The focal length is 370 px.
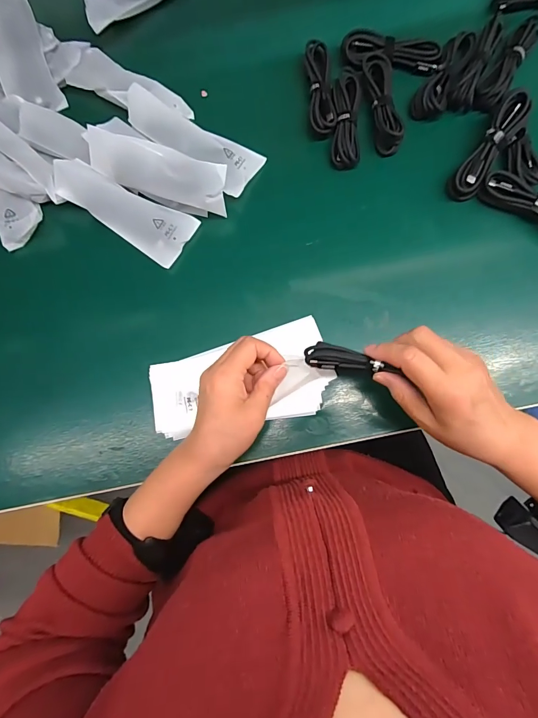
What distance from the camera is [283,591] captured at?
0.644ft

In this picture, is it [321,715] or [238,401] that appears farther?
[238,401]

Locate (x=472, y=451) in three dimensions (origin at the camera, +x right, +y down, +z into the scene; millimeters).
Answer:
(163, 74, 291)

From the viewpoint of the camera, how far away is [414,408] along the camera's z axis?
11.92 inches

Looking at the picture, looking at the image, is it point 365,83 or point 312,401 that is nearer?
point 312,401

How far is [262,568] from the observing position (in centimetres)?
20.7

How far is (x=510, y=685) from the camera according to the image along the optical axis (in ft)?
0.516

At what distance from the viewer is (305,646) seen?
0.177m

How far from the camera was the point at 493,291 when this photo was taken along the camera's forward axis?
38.8cm

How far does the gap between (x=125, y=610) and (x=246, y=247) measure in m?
0.353

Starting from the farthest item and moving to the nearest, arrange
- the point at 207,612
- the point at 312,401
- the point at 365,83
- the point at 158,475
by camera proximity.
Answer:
the point at 365,83
the point at 312,401
the point at 158,475
the point at 207,612

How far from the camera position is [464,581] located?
0.194 metres

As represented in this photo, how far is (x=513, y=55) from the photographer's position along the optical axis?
39.9 centimetres

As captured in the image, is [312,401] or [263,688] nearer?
[263,688]

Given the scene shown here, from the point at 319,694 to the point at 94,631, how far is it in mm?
195

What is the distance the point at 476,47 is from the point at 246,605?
577 mm

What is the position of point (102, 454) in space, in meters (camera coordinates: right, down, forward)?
(-0.174, 0.100, 0.382)

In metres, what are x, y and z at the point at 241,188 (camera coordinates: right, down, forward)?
(-0.031, -0.188, 0.403)

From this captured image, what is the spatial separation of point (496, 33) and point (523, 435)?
43.8 cm

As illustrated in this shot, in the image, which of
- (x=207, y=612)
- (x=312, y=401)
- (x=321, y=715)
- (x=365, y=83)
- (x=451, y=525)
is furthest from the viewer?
(x=365, y=83)

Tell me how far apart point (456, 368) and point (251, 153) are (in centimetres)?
31.7

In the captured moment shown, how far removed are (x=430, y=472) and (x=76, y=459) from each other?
42.5cm

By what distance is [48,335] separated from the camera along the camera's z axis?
0.876 meters
